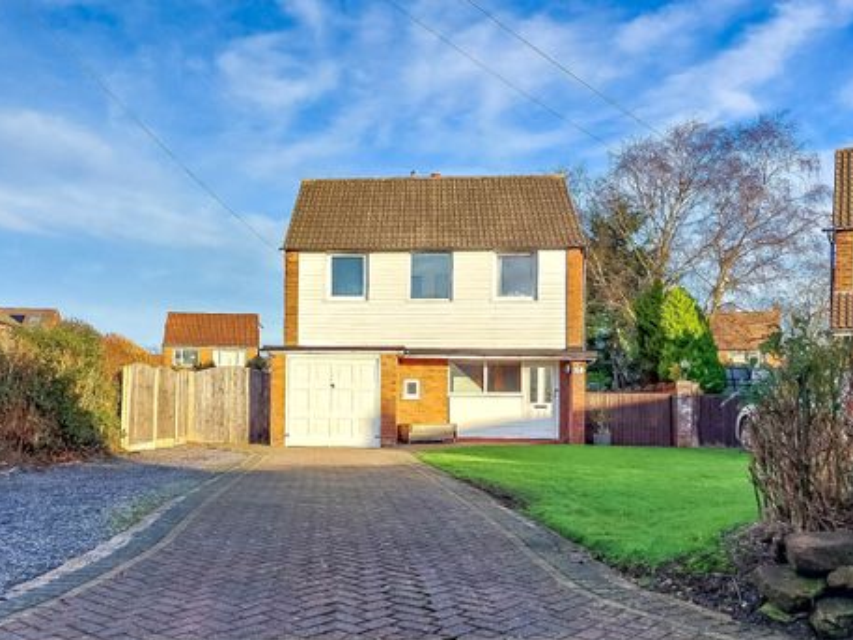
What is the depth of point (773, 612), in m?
4.498
